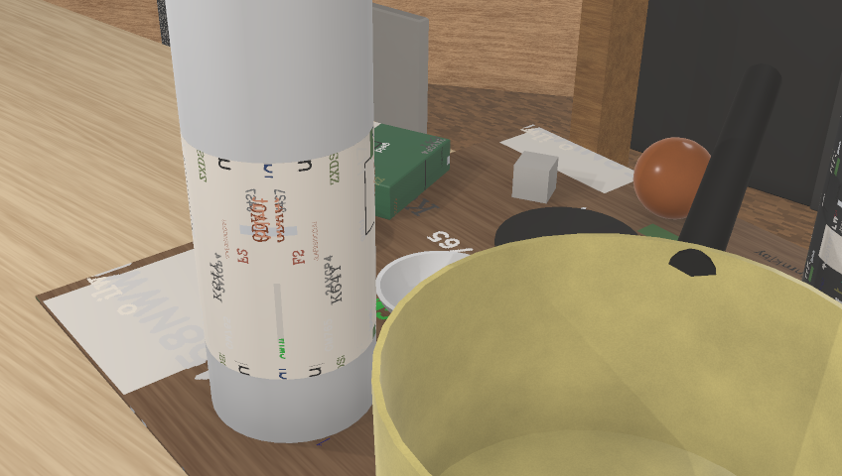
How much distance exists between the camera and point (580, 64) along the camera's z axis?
2.137 meters

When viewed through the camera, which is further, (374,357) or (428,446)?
(428,446)

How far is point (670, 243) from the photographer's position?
1.487 ft

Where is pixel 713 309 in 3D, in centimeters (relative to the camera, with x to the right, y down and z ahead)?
(13.2, 3.3, 45.9)

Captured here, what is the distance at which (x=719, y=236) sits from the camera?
460 millimetres

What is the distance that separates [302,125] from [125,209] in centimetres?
33.7

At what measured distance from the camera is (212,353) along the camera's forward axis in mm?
500

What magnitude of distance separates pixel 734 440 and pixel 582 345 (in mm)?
84

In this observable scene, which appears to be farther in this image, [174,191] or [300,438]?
[174,191]

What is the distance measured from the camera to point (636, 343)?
0.482m

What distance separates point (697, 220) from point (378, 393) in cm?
18.9

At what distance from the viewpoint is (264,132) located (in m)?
0.420

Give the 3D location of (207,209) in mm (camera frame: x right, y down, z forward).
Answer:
(-95, -13, 451)

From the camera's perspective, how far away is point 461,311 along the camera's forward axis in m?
0.448

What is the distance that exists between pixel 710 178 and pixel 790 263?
0.662 ft

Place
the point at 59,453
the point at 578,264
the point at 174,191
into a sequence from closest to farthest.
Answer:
the point at 578,264
the point at 59,453
the point at 174,191

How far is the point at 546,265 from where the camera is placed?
46.1cm
